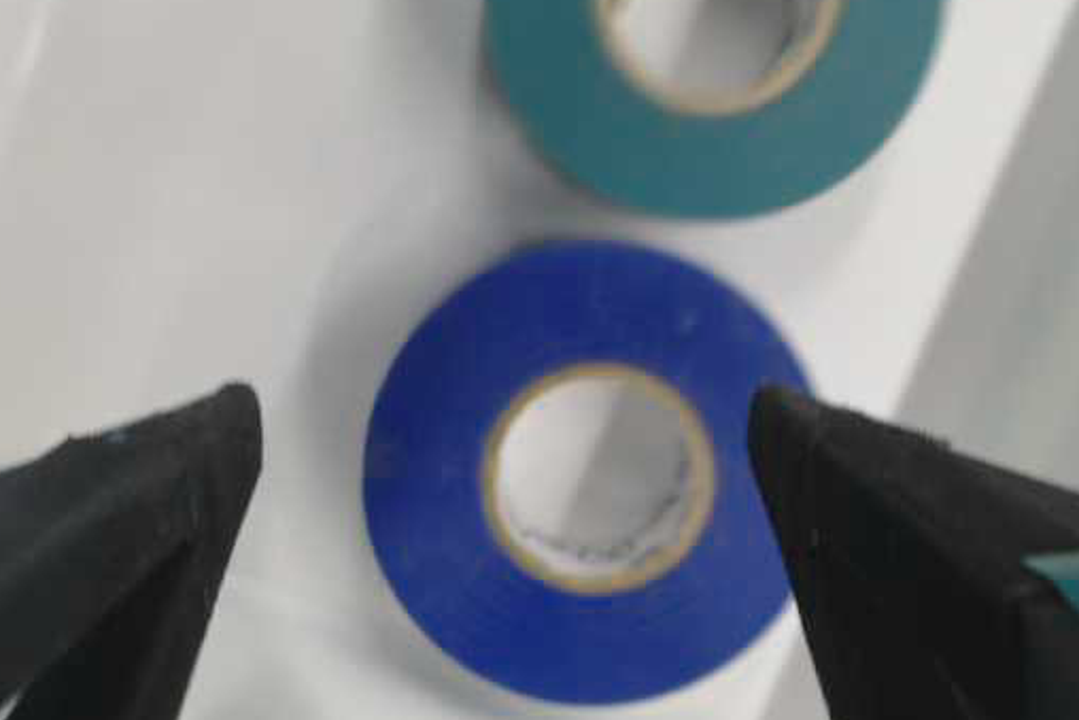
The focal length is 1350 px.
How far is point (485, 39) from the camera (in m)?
0.223
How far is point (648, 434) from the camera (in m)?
0.233
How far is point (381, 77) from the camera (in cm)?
22.4
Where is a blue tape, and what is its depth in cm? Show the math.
Position in the image: (436, 506)
Edge pixels: (560, 701), (600, 240)
Span in the image = √((600 − 560)² + (701 − 240)²) = 463 px
True span ≈ 7.4 cm
Distance = focal length × true span / span in the image = 1350 × 7.4 / 463 = 21.6 cm
